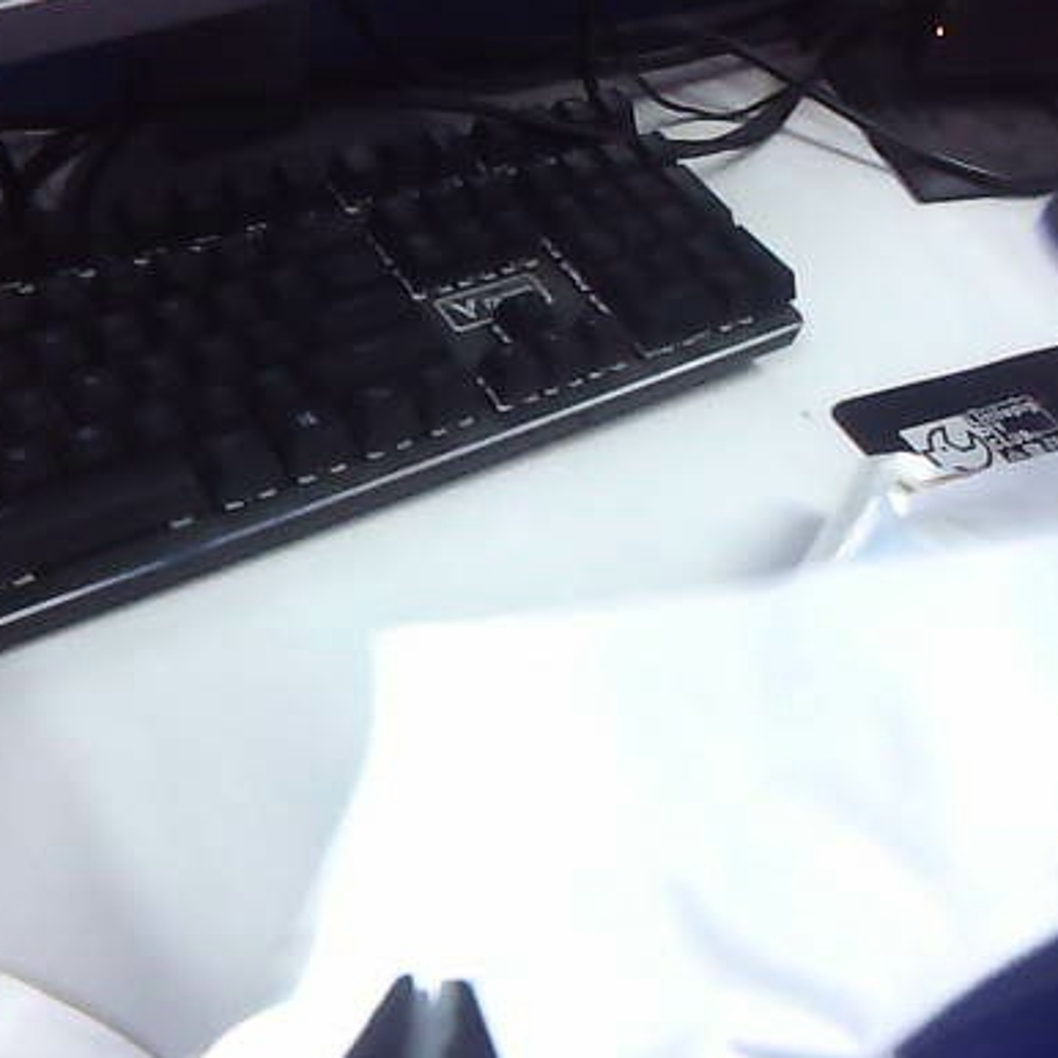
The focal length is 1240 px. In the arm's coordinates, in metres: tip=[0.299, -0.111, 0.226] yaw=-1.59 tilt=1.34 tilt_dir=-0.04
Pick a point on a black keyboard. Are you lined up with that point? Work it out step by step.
Black keyboard: pixel (204, 387)
Spot straight below the gripper: below the picture
Offset right in the picture ≈ -0.085 m
Offset up in the picture ≈ 0.256 m
Picture right, in the arm's axes = (cos(yaw), sin(yaw)) = (cos(-1.59), sin(-1.59)) = (-0.019, -1.000)
Picture up, in the arm's axes = (-sin(yaw), cos(yaw)) = (1.000, -0.019)
Move = offset right * picture right + offset up * picture up = -0.085 * (-0.019, -1.000) + 0.256 * (1.000, -0.019) = (0.258, 0.080) m
Goal = tip + move = (0.299, -0.111) + (0.258, 0.080) = (0.557, -0.031) m
Length of the move = sqrt(0.258^2 + 0.080^2) = 0.270 m
Lined up (within 0.02 m)? 0.270 >= 0.02, so no
